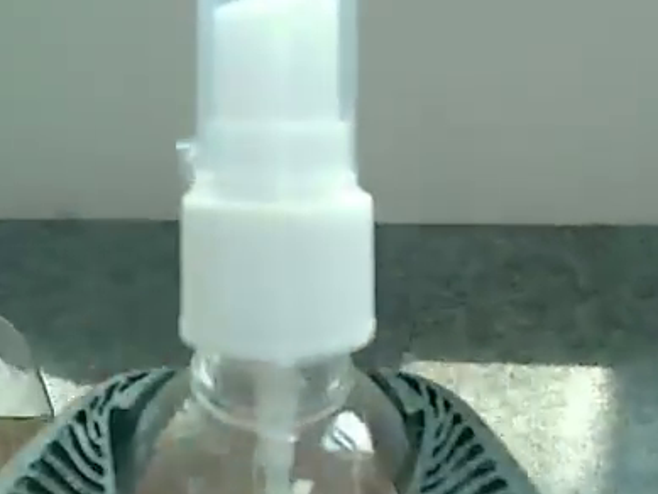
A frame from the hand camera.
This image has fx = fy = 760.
* **distance from camera to point (526, 122) (cm):** 35.0
* **distance from camera to point (496, 241) (cm):** 36.9
* **distance from camera to point (489, 298) (cm):** 33.5
* **distance from camera to point (581, 14) (cm):** 31.9
* **distance from camera to point (640, 307) (cm):** 32.4
* **distance from camera to point (32, 156) (cm):** 38.7
* **point (545, 264) depth (cm):** 35.3
* **3D dist point (581, 14) to point (489, 298) (cm):** 12.5
